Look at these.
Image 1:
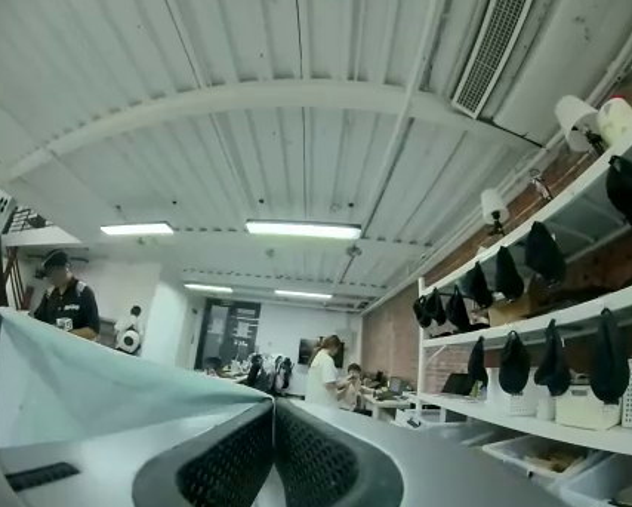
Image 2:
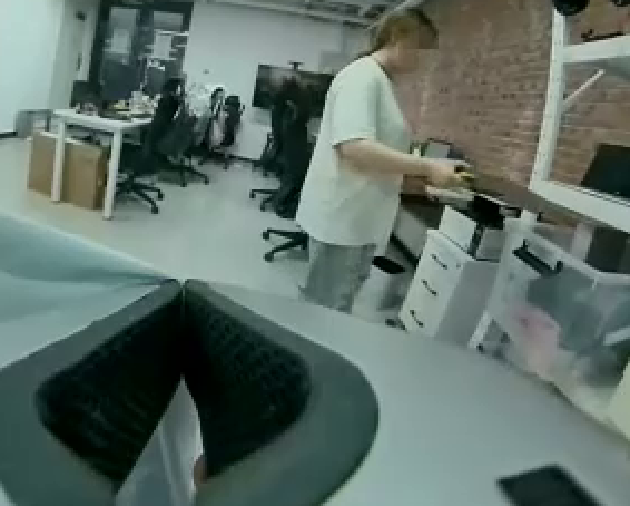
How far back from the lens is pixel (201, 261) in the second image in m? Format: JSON {"result_m": 2.15}
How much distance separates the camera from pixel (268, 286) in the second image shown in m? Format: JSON {"result_m": 2.15}
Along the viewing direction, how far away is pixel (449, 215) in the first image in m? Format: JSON {"result_m": 2.51}
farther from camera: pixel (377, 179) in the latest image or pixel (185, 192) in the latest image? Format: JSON {"result": "pixel (185, 192) in the latest image"}
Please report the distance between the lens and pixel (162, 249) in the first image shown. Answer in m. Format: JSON {"result_m": 3.72}
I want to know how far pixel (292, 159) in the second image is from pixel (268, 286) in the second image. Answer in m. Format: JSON {"result_m": 0.90}
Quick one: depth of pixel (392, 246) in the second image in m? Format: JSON {"result_m": 3.43}
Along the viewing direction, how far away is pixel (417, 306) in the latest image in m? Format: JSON {"result_m": 1.98}
